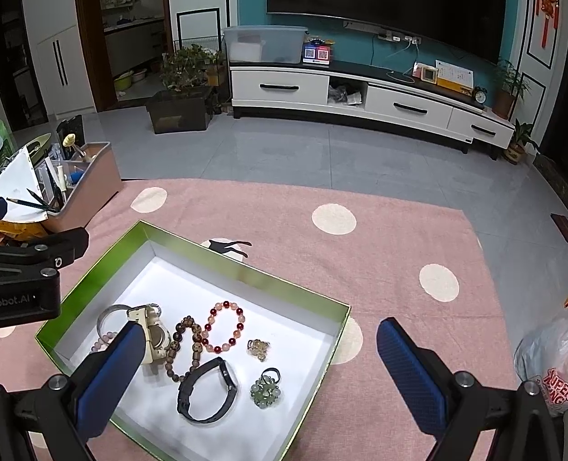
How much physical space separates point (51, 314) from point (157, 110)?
1775 mm

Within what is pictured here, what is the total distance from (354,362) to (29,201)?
0.538 meters

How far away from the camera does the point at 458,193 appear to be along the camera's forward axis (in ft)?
4.341

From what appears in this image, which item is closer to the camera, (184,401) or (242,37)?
(184,401)

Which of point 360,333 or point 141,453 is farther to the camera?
point 360,333

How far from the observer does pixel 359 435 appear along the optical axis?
223 mm

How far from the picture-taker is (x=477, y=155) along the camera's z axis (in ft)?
5.586

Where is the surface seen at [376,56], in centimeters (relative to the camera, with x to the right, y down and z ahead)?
(66.1, -120.4, 158.6)

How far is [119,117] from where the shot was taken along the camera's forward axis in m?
1.888

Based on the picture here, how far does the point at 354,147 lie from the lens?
1.545 meters

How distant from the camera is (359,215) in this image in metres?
0.457

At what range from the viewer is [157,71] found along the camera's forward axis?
2.990 meters

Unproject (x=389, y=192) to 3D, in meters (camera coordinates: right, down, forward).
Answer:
(0.510, -0.183, 1.269)

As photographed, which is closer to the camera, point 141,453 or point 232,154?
point 141,453

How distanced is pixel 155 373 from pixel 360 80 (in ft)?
5.578

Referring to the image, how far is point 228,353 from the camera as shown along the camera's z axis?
0.931 ft

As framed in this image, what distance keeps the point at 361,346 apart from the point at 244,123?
166.1 centimetres

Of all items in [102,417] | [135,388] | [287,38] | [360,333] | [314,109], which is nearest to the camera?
[102,417]

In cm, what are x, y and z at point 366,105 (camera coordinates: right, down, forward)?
(52.6, -77.8, 157.2)

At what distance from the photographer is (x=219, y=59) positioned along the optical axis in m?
1.575

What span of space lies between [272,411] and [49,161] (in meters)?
0.507

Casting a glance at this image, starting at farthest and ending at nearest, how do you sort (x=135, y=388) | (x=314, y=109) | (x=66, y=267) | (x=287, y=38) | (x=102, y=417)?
(x=314, y=109) → (x=287, y=38) → (x=66, y=267) → (x=135, y=388) → (x=102, y=417)

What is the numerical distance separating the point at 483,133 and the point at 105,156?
2137mm
